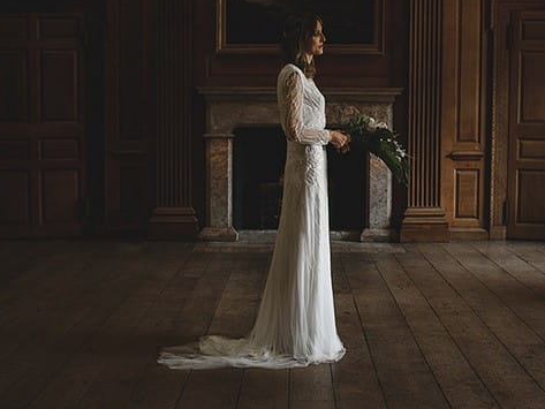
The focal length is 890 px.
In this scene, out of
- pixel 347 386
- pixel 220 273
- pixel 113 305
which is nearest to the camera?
pixel 347 386

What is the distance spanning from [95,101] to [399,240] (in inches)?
126

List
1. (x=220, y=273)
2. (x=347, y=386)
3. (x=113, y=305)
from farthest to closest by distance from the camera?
(x=220, y=273) > (x=113, y=305) > (x=347, y=386)

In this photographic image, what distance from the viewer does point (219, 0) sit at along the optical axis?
27.6 ft

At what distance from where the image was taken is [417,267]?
704 centimetres

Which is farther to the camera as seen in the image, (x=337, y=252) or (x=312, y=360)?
(x=337, y=252)

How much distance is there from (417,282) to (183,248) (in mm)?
2483

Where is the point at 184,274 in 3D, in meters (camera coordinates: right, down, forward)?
(-0.66, 0.53, 6.76)

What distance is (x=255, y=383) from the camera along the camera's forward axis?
4.04 m

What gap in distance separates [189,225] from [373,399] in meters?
4.93

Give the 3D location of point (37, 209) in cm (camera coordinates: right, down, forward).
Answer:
(-224, 4, 855)

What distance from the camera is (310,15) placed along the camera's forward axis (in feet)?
14.4

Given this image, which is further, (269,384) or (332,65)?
(332,65)

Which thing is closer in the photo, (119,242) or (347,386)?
(347,386)

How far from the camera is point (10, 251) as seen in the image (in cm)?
780

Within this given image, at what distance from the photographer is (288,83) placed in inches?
169

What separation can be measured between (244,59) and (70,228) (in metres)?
2.32

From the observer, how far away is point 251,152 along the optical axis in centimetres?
899

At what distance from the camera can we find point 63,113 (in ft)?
27.8

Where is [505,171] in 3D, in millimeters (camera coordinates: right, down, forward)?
(2247, -322, 8497)

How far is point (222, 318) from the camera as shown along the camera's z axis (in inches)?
211

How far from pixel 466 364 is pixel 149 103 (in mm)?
5056

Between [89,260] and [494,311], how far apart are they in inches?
135
